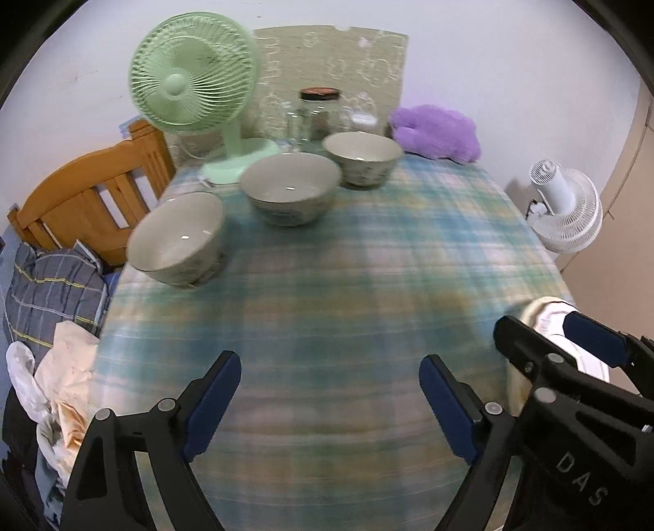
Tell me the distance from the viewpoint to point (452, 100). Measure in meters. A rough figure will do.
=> Point (452, 100) is at a depth of 0.43 meters.
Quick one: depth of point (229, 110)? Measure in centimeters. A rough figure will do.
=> From the lens, point (229, 110) is about 28 centimeters away.
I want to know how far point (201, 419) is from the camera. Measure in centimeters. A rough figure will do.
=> From the lens, point (201, 419) is about 7 centimeters away.
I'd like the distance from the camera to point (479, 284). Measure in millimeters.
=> From the lens, point (479, 284) is about 282 millimeters away.
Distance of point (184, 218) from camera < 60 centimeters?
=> yep
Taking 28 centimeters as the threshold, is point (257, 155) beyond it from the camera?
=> yep
